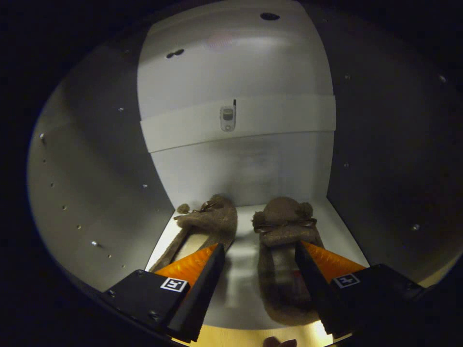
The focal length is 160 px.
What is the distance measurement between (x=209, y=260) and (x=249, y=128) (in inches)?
8.60

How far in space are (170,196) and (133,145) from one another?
15.5 cm

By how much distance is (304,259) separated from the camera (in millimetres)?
102

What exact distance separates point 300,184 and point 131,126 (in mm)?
344

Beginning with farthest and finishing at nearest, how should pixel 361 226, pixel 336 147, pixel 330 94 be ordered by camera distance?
pixel 336 147, pixel 330 94, pixel 361 226

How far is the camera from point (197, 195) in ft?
1.071

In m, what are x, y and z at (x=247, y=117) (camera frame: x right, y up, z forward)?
(0.023, 0.103, 0.237)

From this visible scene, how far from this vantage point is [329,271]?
0.070m

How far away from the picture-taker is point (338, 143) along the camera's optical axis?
0.720 feet

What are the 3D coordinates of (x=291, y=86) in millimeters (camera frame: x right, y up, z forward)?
(86, 161, 201)

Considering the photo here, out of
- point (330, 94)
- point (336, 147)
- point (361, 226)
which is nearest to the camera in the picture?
point (361, 226)

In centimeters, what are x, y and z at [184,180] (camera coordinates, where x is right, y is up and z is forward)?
(-9.7, -1.6, 31.0)

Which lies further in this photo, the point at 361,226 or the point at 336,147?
the point at 336,147

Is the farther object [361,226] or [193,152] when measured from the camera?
[193,152]

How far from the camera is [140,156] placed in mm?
259

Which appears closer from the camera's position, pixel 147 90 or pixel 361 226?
pixel 361 226

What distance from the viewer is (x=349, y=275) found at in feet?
0.173

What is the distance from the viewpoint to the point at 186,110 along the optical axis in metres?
0.240

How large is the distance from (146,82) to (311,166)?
0.364 metres

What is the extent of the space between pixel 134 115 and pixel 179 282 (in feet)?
0.961

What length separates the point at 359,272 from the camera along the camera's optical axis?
0.169 ft

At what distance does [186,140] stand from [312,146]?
0.721 feet

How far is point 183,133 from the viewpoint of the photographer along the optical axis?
10.26 inches
